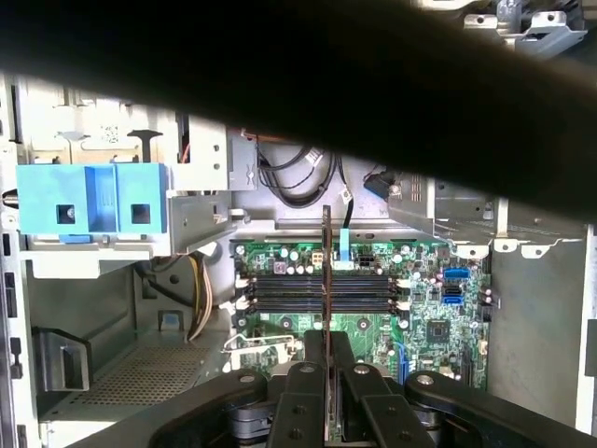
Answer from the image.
Input: The point at (137,388) vs the point at (298,150): is the first one nearer the camera? True or false?
Output: True
Input: Depth of the point at (552,45) from the viewer (inches)? Leave out the unit.
Output: 8.2
Input: Okay, the point at (49,331) versus the point at (186,331): which one's closer to the camera?
Output: point at (49,331)
Input: Report the depth value at the point at (312,217). Answer in inches. Leave out the unit.
Output: 14.3
Input: Work out how far the point at (532,408) is from the camera's viewpoint. Answer in inches. Leave out the unit.
Output: 11.2
Input: need distance the point at (298,150) to the point at (552,45)
Answer in inches. Leave out the unit.
Output: 8.0
